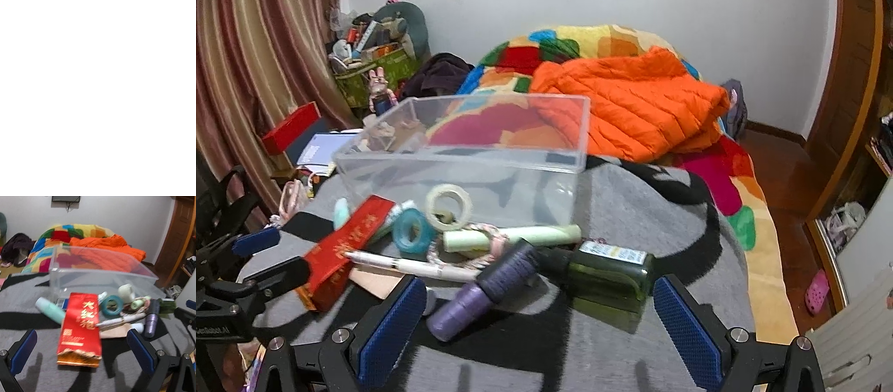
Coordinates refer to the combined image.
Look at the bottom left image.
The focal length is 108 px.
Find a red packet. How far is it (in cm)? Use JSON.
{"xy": [80, 329], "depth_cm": 14.9}
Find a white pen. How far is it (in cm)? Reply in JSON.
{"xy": [121, 321], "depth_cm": 18.0}
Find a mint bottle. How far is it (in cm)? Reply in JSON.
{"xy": [50, 309], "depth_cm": 18.4}
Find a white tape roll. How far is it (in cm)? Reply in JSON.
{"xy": [126, 291], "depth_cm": 19.7}
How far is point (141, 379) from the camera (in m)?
0.111
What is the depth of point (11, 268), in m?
0.759
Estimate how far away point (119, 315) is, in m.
0.212
